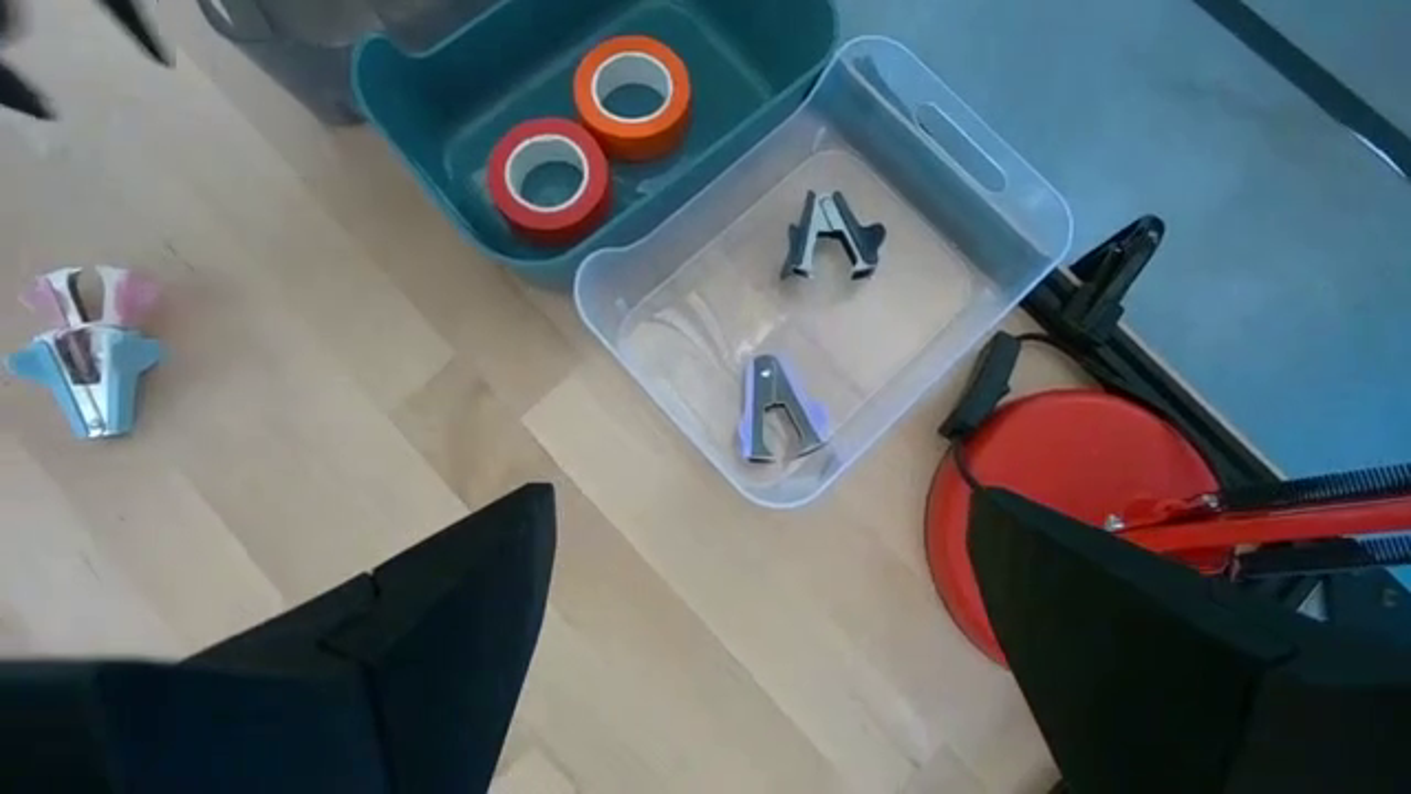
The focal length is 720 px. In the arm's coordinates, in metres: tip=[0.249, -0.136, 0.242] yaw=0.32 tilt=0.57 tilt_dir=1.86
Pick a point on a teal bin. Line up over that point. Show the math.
Teal bin: at (448, 95)
Going straight down, the gripper lands at: (711, 538)
Error right in the picture ≈ -0.136 m
Error up in the picture ≈ 0.219 m
Picture right, in the arm's axes = (cos(yaw), sin(yaw)) = (cos(0.32), sin(0.32)) = (0.949, 0.315)
Picture up, in the arm's axes = (-sin(yaw), cos(yaw)) = (-0.315, 0.949)
Move = error right · picture right + error up · picture up = -0.136 · (0.949, 0.315) + 0.219 · (-0.315, 0.949) = (-0.198, 0.165) m
Goal = tip + move = (0.249, -0.136) + (-0.198, 0.165) = (0.051, 0.029) m
Distance to move = √((-0.198)² + 0.165²) = 0.258 m
Lined up to begin with (within 0.02 m)? 0.258 ≥ 0.02, so no
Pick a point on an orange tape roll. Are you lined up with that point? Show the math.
Orange tape roll: at (629, 62)
Going straight down, the gripper lands at: (711, 538)
Error right in the picture ≈ -0.045 m
Error up in the picture ≈ 0.248 m
Picture right, in the arm's axes = (cos(yaw), sin(yaw)) = (cos(0.32), sin(0.32)) = (0.949, 0.315)
Picture up, in the arm's axes = (-sin(yaw), cos(yaw)) = (-0.315, 0.949)
Move = error right · picture right + error up · picture up = -0.045 · (0.949, 0.315) + 0.248 · (-0.315, 0.949) = (-0.121, 0.221) m
Goal = tip + move = (0.249, -0.136) + (-0.121, 0.221) = (0.128, 0.085) m
Distance to move = √((-0.121)² + 0.221²) = 0.252 m
Lined up (within 0.02 m)? 0.252 ≥ 0.02, so no
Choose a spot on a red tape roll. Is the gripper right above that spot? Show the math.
Red tape roll: at (545, 142)
Going straight down, the gripper lands at: (711, 538)
Error right in the picture ≈ -0.088 m
Error up in the picture ≈ 0.200 m
Picture right, in the arm's axes = (cos(yaw), sin(yaw)) = (cos(0.32), sin(0.32)) = (0.949, 0.315)
Picture up, in the arm's axes = (-sin(yaw), cos(yaw)) = (-0.315, 0.949)
Move = error right · picture right + error up · picture up = -0.088 · (0.949, 0.315) + 0.200 · (-0.315, 0.949) = (-0.147, 0.162) m
Goal = tip + move = (0.249, -0.136) + (-0.147, 0.162) = (0.102, 0.026) m
Distance to move = √((-0.147)² + 0.162²) = 0.219 m
Lined up (within 0.02 m)? 0.219 ≥ 0.02, so no
